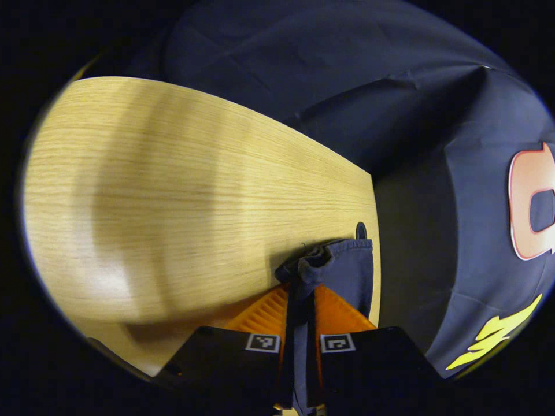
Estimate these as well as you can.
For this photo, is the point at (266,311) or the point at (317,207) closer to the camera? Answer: Should be the point at (266,311).
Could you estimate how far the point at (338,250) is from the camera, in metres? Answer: About 0.180 metres.
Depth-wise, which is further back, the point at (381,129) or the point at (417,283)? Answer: It would be the point at (381,129).
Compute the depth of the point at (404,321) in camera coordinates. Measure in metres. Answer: I'd say 0.279 metres.
